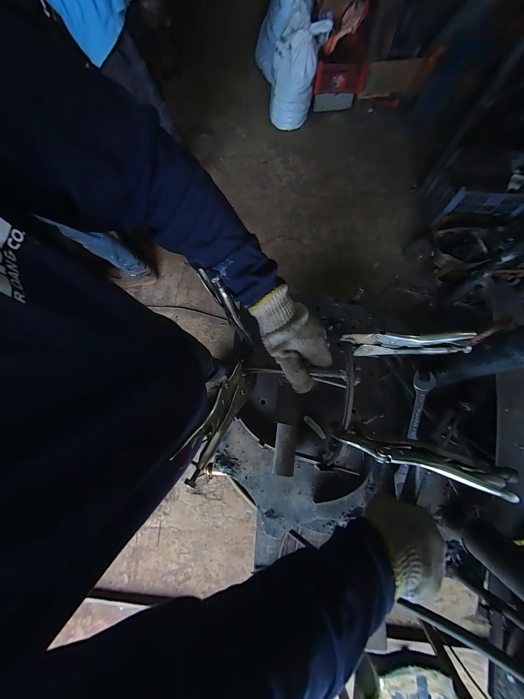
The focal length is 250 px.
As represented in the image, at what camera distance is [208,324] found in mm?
1400

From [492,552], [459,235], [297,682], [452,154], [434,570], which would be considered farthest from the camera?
[452,154]

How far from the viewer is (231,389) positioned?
363mm

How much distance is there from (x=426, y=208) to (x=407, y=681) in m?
2.12

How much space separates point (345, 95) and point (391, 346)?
236.8 cm

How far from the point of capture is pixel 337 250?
1.54m

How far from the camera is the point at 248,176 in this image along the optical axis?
1698 millimetres

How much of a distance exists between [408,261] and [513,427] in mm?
1334

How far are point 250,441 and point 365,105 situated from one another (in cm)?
259.2

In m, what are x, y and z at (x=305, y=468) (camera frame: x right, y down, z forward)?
(0.072, 0.199, 0.408)

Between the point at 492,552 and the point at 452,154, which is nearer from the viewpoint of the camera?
the point at 492,552

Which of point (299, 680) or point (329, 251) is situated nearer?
point (299, 680)

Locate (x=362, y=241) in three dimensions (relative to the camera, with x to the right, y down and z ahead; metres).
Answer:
(0.613, -0.661, 1.497)

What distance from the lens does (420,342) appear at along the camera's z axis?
13.29 inches

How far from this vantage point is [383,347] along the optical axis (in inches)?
14.04

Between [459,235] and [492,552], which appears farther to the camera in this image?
[459,235]

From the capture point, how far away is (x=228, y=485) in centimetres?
115.2

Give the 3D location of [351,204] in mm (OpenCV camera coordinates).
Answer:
(623, -1010, 1706)

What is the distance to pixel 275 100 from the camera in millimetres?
1756

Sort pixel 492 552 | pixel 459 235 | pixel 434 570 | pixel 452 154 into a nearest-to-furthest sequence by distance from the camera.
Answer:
pixel 434 570 → pixel 492 552 → pixel 459 235 → pixel 452 154

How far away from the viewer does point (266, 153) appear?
1.70 m

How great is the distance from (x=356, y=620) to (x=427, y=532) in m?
0.14

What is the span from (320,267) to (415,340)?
1374 mm
